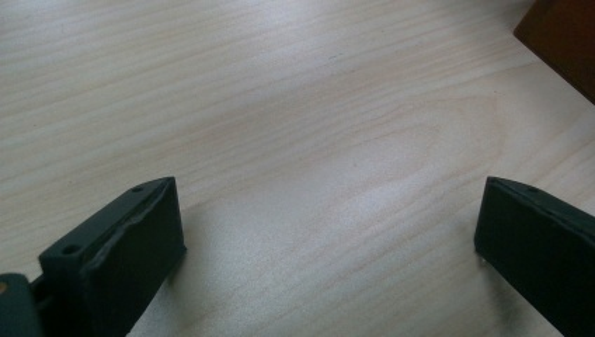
The additional distance from the camera to the box near (562, 42), beyond the point at (476, 208), is 0.022 m.
Measured from the camera, the closer of the point at (75, 134) and the point at (320, 263) is the point at (320, 263).
The distance between the lens and the point at (242, 170) is 0.110 m.
The point at (16, 247) has a depth from the camera of 0.098 m.
